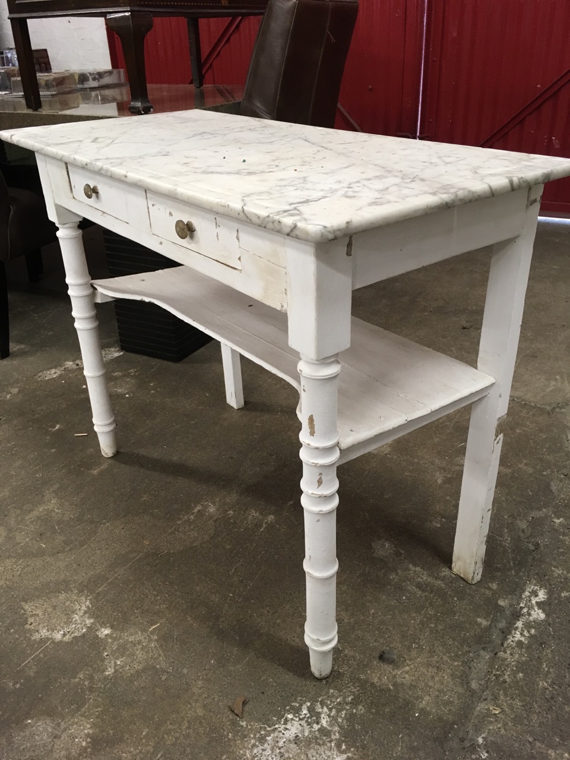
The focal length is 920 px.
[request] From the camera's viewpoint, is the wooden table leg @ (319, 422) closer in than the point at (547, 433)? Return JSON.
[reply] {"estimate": true}
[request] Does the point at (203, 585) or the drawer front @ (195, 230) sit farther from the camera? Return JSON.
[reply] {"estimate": "point at (203, 585)"}
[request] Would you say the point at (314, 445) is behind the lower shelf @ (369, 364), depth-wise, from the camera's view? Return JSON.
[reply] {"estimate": false}
